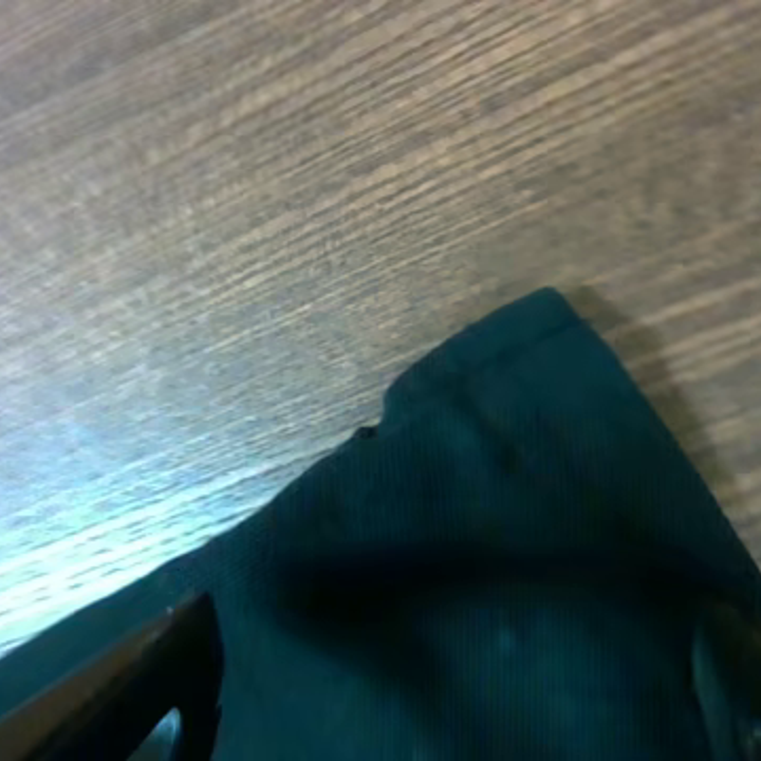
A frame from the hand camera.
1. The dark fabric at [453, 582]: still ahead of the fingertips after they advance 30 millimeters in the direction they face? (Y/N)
N
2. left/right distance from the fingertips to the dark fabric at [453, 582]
Probably 3 millimeters left.
